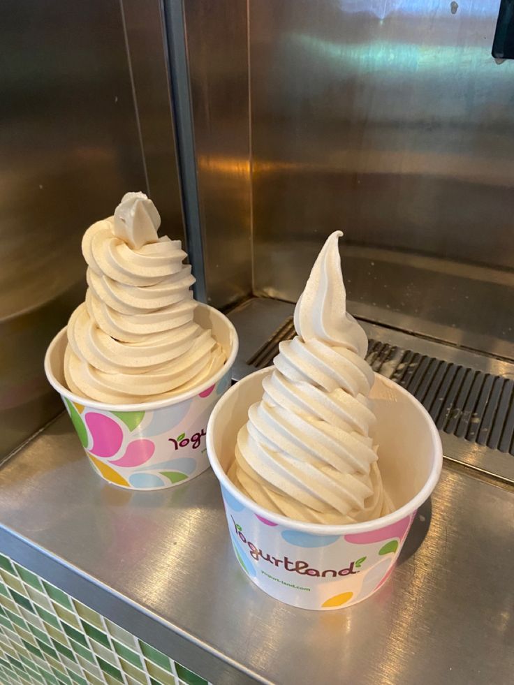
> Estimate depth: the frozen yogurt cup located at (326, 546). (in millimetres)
The frozen yogurt cup located at (326, 546) appears at a camera distance of 400 mm.
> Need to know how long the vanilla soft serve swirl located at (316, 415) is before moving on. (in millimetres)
The physical length of the vanilla soft serve swirl located at (316, 415) comes to roughly 144 mm.
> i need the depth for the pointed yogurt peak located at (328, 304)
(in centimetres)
The pointed yogurt peak located at (328, 304) lies at roughly 42.2 cm from the camera.
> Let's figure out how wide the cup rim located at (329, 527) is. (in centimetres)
The physical width of the cup rim located at (329, 527) comes out to 10.6 cm.
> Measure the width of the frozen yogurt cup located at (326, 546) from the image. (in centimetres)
The estimated width of the frozen yogurt cup located at (326, 546) is 12.0 cm.
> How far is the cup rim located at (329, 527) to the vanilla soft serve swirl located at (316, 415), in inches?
The vector from the cup rim located at (329, 527) to the vanilla soft serve swirl located at (316, 415) has a length of 2.2 in.
